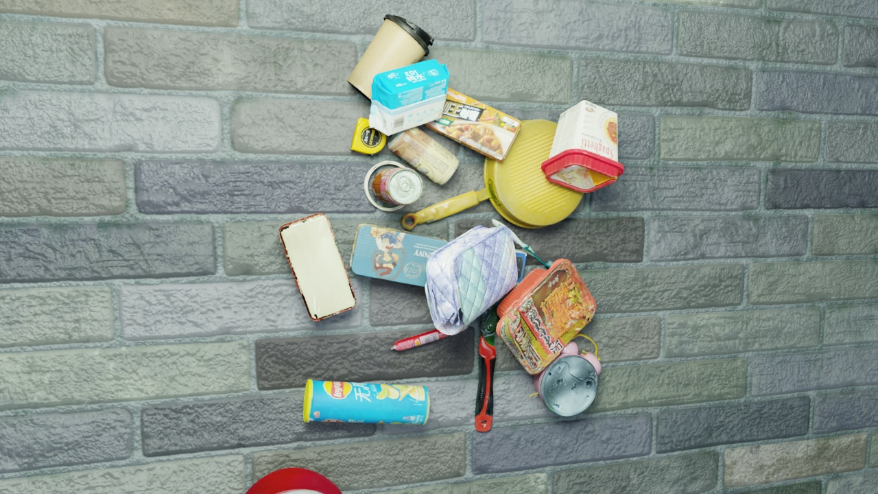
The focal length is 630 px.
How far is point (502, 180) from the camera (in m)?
1.089
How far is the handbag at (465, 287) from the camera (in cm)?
105.1
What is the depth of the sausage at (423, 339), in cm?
113.7
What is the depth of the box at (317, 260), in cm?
104.3
